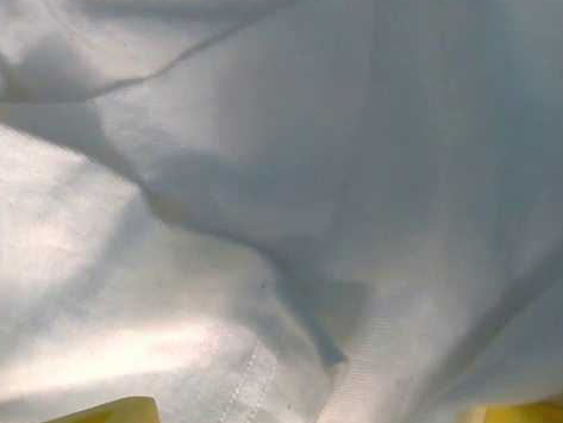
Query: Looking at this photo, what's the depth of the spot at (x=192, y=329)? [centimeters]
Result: about 12 cm
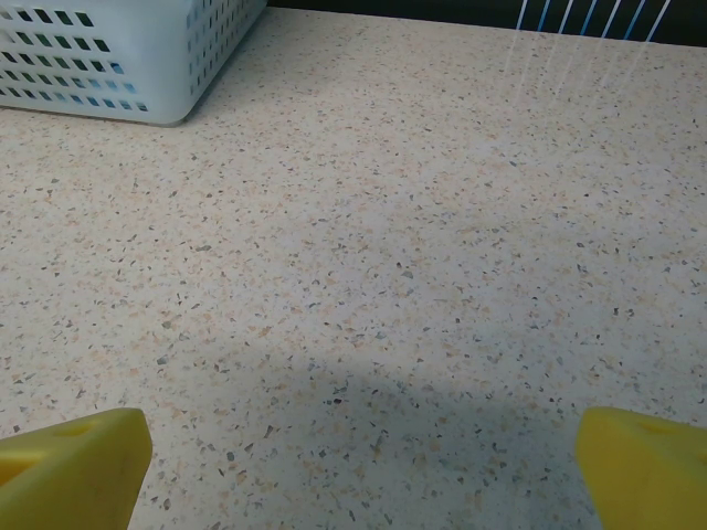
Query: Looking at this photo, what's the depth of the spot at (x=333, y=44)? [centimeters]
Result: about 34 cm
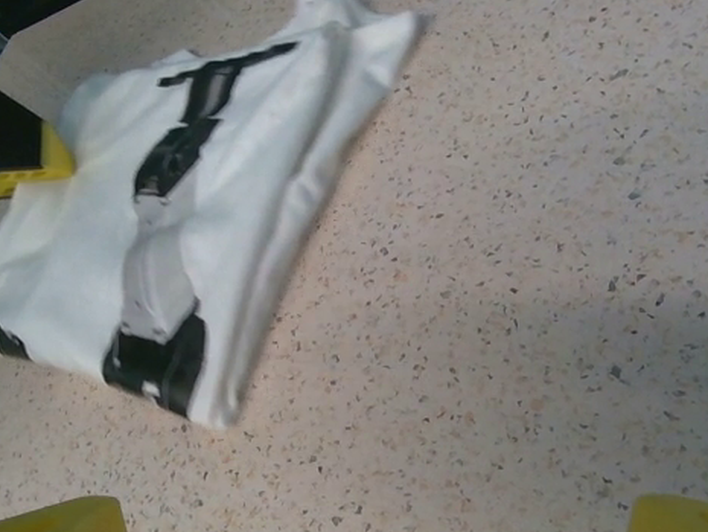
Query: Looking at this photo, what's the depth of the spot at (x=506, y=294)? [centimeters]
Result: about 22 cm
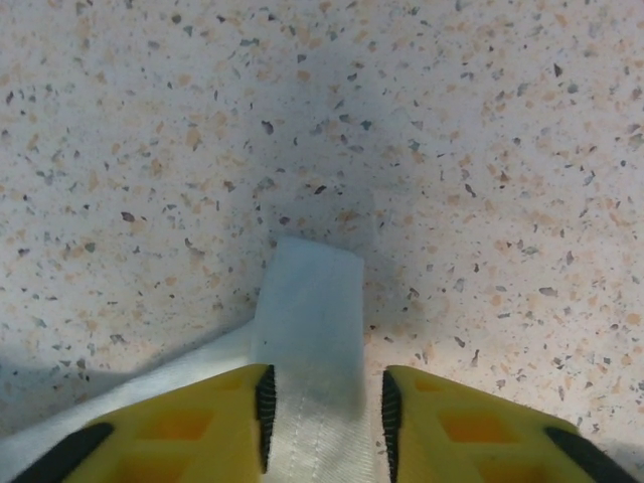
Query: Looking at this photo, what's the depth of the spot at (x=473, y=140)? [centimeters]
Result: about 10 cm
